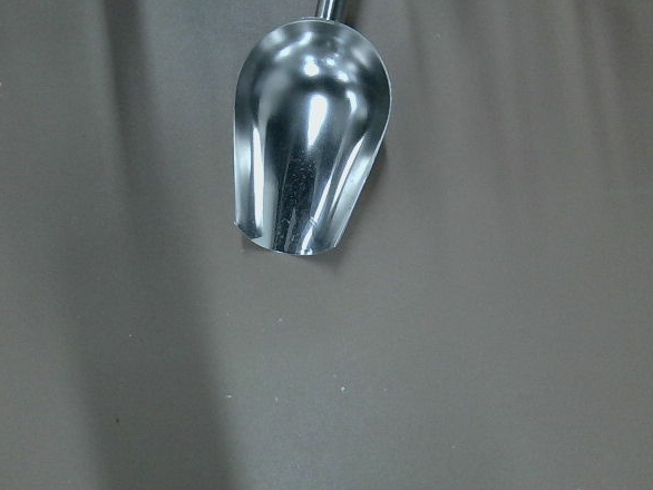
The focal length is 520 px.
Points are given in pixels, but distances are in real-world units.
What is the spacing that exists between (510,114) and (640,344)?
0.633 ft

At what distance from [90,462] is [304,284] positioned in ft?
0.617

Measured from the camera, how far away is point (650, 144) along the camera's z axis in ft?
1.247

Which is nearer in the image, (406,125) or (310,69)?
(310,69)

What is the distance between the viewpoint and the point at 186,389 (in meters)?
0.352

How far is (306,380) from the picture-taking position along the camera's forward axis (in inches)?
14.12

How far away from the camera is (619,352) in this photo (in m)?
0.377

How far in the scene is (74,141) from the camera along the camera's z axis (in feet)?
1.134

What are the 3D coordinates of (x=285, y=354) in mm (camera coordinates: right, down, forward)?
(-28, 76, 357)

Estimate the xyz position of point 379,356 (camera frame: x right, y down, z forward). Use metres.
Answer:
(0.037, 0.079, 0.363)

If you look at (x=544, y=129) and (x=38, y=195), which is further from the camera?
(x=544, y=129)

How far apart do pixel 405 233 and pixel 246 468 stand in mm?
197

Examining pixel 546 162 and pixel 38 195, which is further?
pixel 546 162

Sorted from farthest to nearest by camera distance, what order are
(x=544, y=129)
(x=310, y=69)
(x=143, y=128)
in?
(x=544, y=129), (x=143, y=128), (x=310, y=69)

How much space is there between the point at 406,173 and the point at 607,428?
23.6 centimetres

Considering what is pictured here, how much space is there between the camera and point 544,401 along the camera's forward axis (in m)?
0.373

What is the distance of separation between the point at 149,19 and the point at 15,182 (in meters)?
0.143

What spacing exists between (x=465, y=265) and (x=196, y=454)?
0.749 feet

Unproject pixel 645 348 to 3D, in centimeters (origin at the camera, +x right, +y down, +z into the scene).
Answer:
(23.3, 7.5, 37.9)

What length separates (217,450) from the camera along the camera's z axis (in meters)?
0.353

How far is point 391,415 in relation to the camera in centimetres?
36.3

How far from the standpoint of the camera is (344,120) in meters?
0.335

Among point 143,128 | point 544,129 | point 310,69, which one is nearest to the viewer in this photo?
point 310,69
